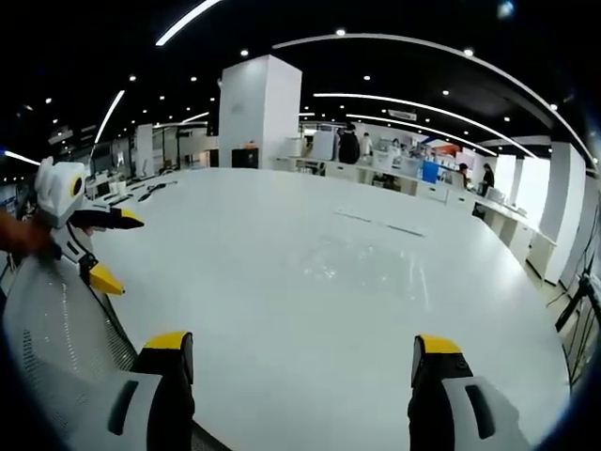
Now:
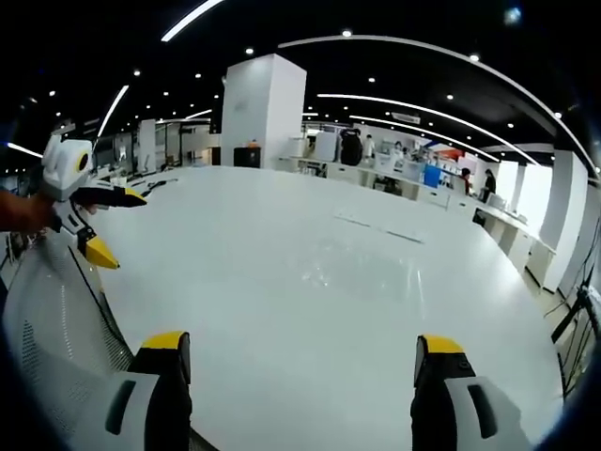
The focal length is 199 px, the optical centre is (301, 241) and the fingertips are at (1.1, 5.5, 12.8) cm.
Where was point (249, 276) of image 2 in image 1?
[250, 274]
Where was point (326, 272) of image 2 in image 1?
[327, 267]
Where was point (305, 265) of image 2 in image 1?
[306, 262]
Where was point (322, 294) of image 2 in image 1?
[322, 291]
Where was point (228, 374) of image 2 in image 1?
[232, 372]
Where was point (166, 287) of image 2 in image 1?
[168, 289]
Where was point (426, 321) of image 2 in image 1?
[429, 314]
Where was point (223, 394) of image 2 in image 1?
[227, 393]
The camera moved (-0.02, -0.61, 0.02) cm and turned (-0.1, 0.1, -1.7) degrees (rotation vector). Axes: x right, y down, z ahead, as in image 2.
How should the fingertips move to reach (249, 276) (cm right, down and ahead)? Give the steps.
Match in image 1: (250, 274)
Lens distortion: small
With the camera's turn undone = (250, 274) rotated by (0.1, -0.1, 1.7) degrees = (249, 272)
Shift in y = 272 - 276 = -4 px, too small to triangulate
Estimated depth ≈ 31.3 cm
Right of the camera ≈ -8.4 cm
Down from the camera ≈ 5.7 cm
From the fingertips = (right, down, depth) - fingertips = (-8.4, 5.7, 31.3) - (1.1, 5.5, 12.8) = (-9.5, 0.2, 18.5) cm
Between the fingers? no
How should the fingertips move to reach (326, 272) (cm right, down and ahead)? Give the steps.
Match in image 1: (327, 267)
Lens distortion: small
With the camera's turn undone = (327, 267) rotated by (0.1, -0.1, 1.7) degrees = (326, 267)
Shift in y = 267 - 272 = -5 px, too small to triangulate
Estimated depth ≈ 34.3 cm
Right of the camera ≈ 4.5 cm
Down from the camera ≈ 5.3 cm
From the fingertips = (right, down, depth) - fingertips = (4.5, 5.3, 34.3) - (1.1, 5.5, 12.8) = (3.4, -0.2, 21.5) cm
Between the fingers? no
